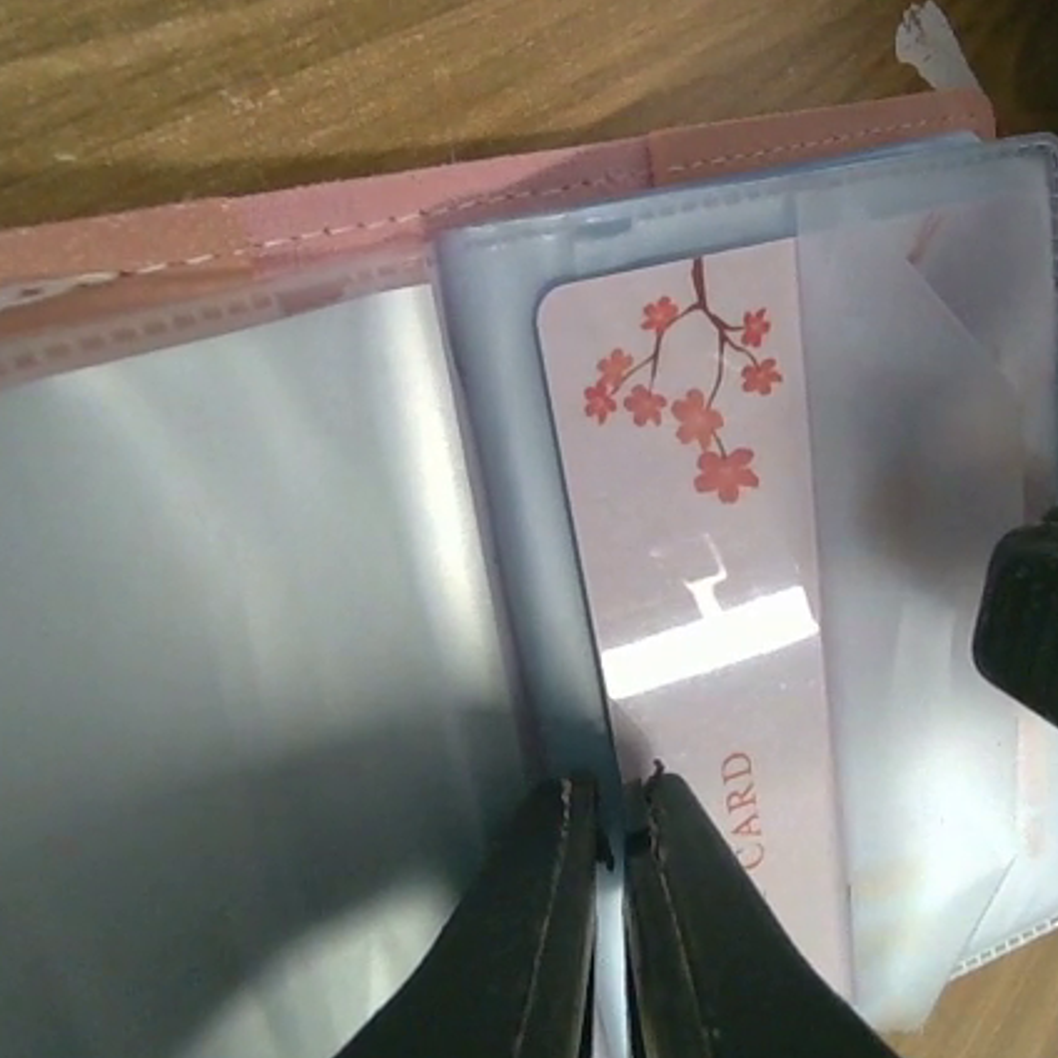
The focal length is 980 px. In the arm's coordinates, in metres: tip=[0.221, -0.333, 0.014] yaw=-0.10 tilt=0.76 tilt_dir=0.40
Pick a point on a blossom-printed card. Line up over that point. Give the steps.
Blossom-printed card: at (677, 388)
Going straight down, the gripper lands at: (605, 838)
Gap right in the image ≈ 0.004 m
Gap up in the image ≈ 0.044 m
Image right, in the arm's axes = (cos(yaw), sin(yaw)) = (cos(-0.10), sin(-0.10)) = (0.995, -0.100)
Image up, in the arm's axes = (-sin(yaw), cos(yaw)) = (0.100, 0.995)
Move = gap right * image right + gap up * image up = 0.004 * (0.995, -0.100) + 0.044 * (0.100, 0.995) = (0.008, 0.043) m
New position = tip + move = (0.221, -0.333) + (0.008, 0.043) = (0.229, -0.290) m
Distance to move = sqrt(0.008^2 + 0.043^2) = 0.044 m
Lined up before the move (within 0.02 m)? 0.044 >= 0.02, so no
